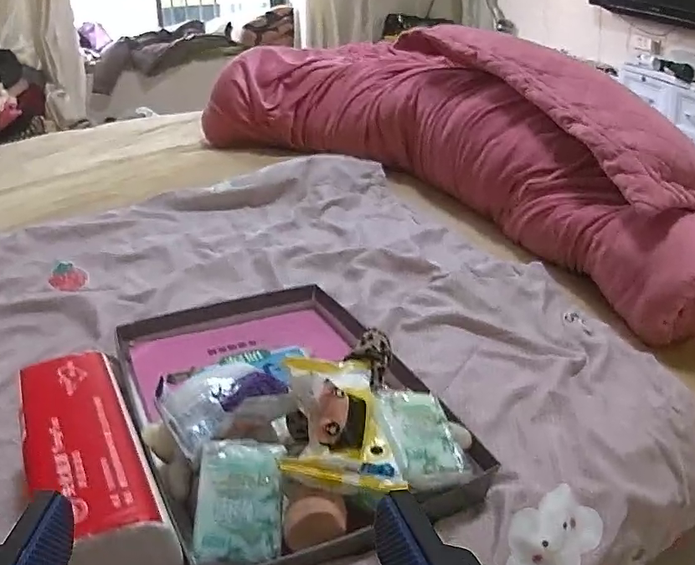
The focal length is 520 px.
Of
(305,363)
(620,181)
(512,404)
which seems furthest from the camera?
(620,181)

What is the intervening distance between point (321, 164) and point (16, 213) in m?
0.616

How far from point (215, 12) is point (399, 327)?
12.252ft

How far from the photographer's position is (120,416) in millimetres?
297

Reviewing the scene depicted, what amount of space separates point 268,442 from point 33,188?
1027 millimetres

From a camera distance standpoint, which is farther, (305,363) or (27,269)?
(27,269)

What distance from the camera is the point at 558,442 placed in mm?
408

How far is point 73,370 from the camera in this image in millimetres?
330

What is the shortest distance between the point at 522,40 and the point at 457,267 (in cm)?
50.6

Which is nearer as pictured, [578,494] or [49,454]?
[49,454]

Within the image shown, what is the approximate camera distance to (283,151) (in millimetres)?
1274

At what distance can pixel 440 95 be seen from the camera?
931mm

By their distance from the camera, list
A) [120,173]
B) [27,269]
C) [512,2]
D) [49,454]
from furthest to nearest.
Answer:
[512,2], [120,173], [27,269], [49,454]

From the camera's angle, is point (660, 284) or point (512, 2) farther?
point (512, 2)

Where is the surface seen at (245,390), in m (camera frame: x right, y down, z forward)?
(-0.067, 0.071, 0.332)

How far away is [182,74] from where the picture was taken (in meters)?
2.878

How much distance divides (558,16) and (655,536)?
9.239 ft

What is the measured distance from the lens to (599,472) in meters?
0.382

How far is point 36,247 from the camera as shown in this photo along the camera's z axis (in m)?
0.703

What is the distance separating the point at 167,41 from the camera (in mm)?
2819

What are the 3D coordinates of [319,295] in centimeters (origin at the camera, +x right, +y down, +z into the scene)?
(-3.1, 1.4, 57.2)

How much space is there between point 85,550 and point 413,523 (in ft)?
0.650

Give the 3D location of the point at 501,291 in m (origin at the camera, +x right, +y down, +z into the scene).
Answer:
(0.187, 0.007, 0.608)
